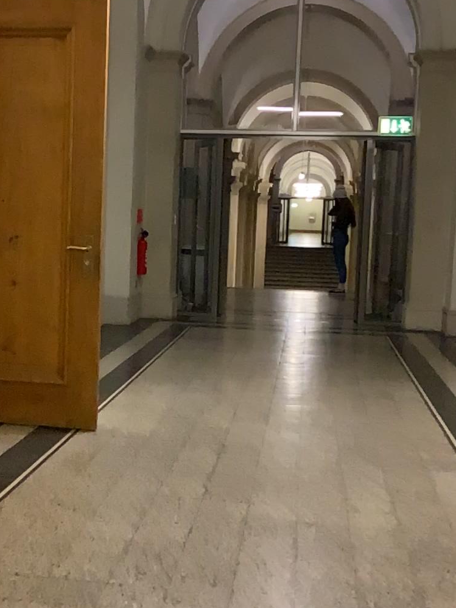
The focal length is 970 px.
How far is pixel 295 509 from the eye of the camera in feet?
13.1

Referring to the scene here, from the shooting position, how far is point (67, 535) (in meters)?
3.52

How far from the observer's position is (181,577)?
126 inches

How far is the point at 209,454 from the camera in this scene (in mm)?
4796
